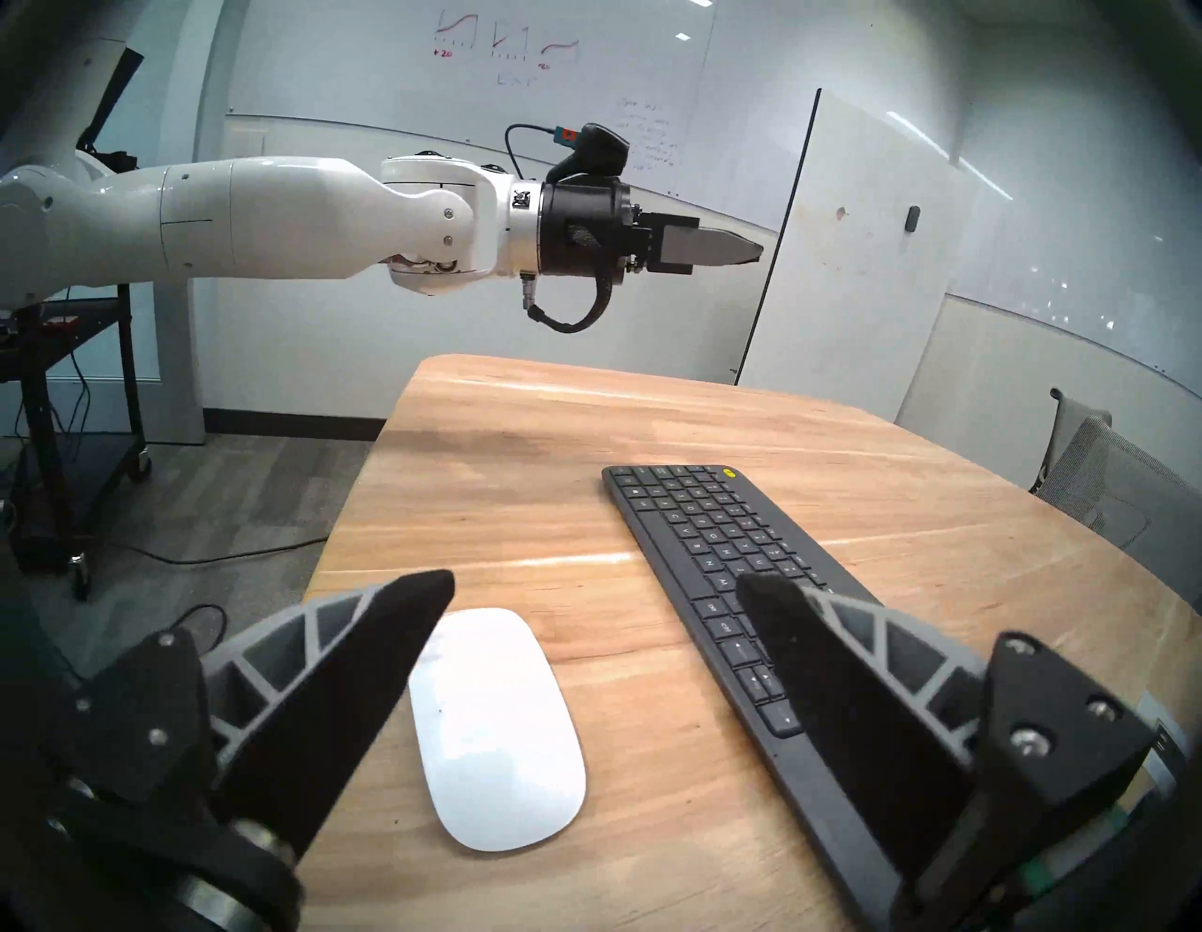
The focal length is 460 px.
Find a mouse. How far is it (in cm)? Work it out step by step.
Pixel: (496, 729)
Edge pixels: (419, 748), (568, 709)
Apparent span = sqrt((568 - 419)**2 + (748 - 709)**2) = 154 px
Real span ~ 5.8 cm
Depth = focal length * real span / apparent span = 460 * 5.8 / 154 = 17.3 cm
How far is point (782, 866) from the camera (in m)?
0.140
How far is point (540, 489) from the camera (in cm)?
36.5
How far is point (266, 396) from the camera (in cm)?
169.0
